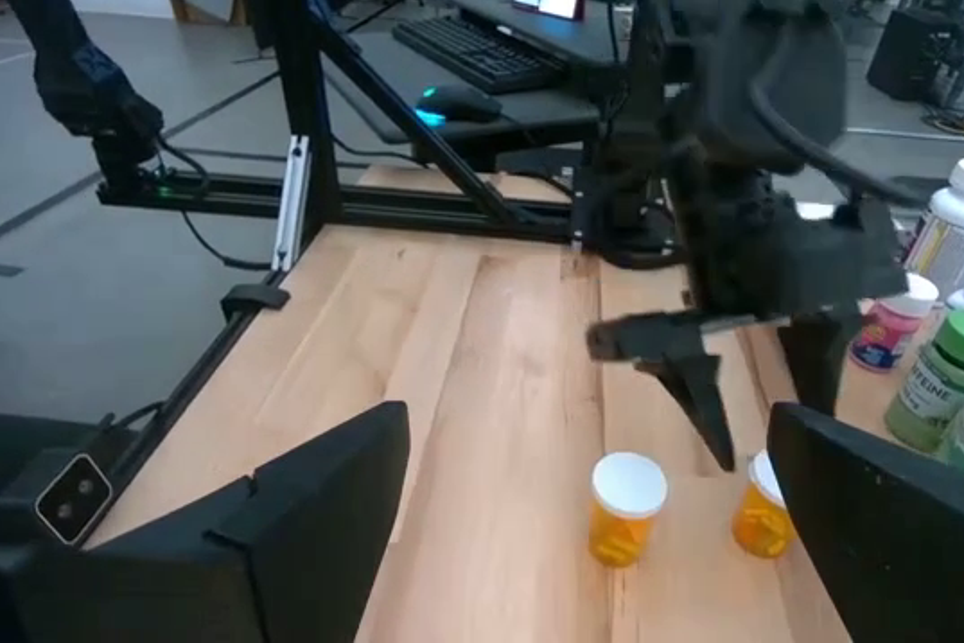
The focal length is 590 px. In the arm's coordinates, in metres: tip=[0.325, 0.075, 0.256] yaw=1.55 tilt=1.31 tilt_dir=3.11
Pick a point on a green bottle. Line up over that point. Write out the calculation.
Green bottle: at (963, 363)
Going straight down, the gripper lands: below the picture
Offset right in the picture ≈ 0.273 m
Offset up in the picture ≈ 0.215 m
Picture right, in the arm's axes = (cos(yaw), sin(yaw)) = (cos(1.55), sin(1.55)) = (0.021, 1.000)
Picture up, in the arm's axes = (-sin(yaw), cos(yaw)) = (-1.000, 0.021)
Move = offset right × picture right + offset up × picture up = 0.273 × (0.021, 1.000) + 0.215 × (-1.000, 0.021) = (-0.209, 0.278) m
Target = tip + move = (0.325, 0.075) + (-0.209, 0.278) = (0.116, 0.353) m
Distance to move = √((-0.209)² + 0.278²) = 0.348 m
Lined up before moving (within 0.02 m)? 0.348 ≥ 0.02, so no
